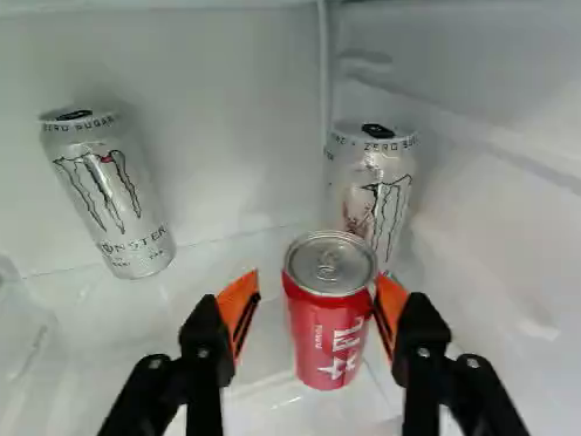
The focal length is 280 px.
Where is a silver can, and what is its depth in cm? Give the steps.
Position in the image: (383, 190)
Edges: (327, 190), (409, 200)
Size in the image = sqrt((409 - 327)^2 + (200 - 190)^2) = 83 px
Real size: about 5.7 cm
Depth = focal length * real size / size in the image = 280 * 5.7 / 83 = 19.2 cm
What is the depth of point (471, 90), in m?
0.158
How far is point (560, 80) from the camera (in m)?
0.118
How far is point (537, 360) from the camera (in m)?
0.158
